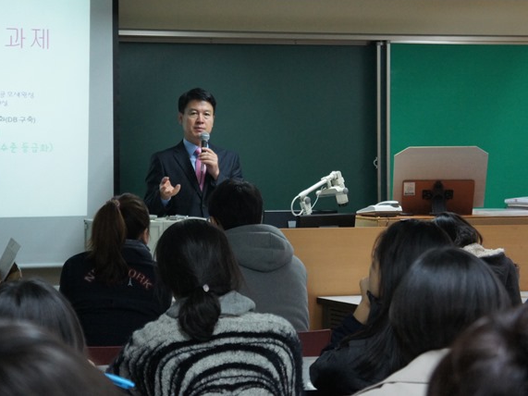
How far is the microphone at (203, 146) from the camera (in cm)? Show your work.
Edge pixels: (204, 132), (204, 170)
True size across the line of sight ≈ 18.1 cm
Size in pixels = 170 - 132 = 38 px
Focal length ≈ 1410 px
Depth = focal length · true size / size in pixels = 1410 · 18.1 / 38 = 671.6 cm
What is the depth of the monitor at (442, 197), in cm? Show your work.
Edge pixels: (400, 197), (474, 197)
True size across the line of sight ≈ 35.6 cm
Size in pixels = 474 - 400 = 74 px
Depth = focal length · true size / size in pixels = 1410 · 35.6 / 74 = 678.3 cm
